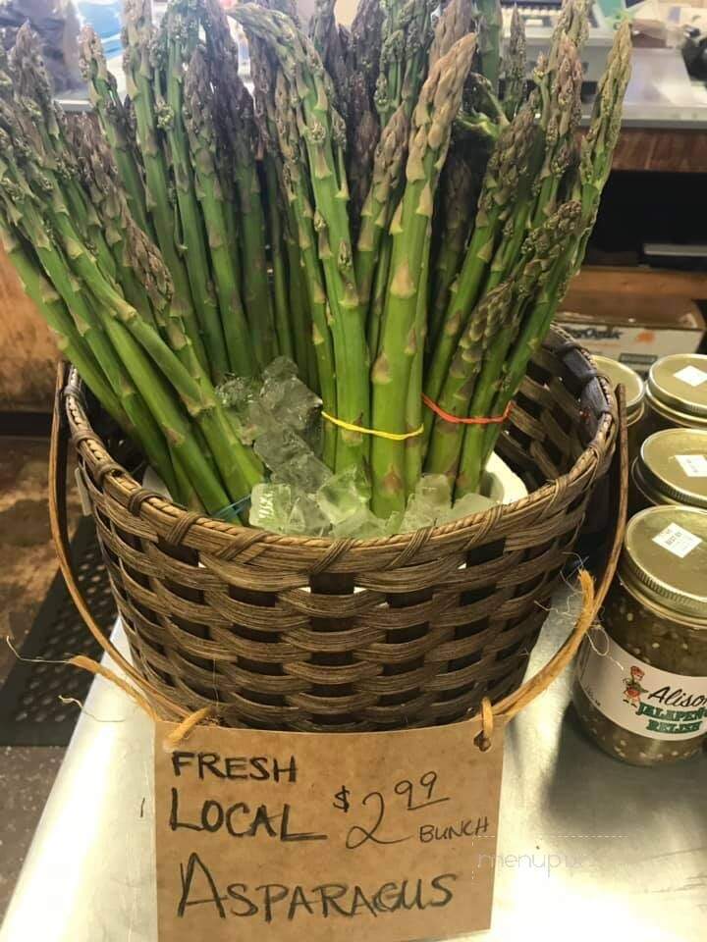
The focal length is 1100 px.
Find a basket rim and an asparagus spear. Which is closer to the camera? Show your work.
Basket rim: pixel (329, 543), depth ≈ 45.8 cm
Asparagus spear: pixel (410, 270), depth ≈ 54.0 cm
Compare the depths: 45.8 < 54.0
Closer to the camera: basket rim
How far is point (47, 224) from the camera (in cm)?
51.7
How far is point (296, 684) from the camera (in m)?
0.512
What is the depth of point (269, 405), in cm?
59.5
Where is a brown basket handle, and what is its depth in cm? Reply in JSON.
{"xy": [179, 712], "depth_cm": 52.0}
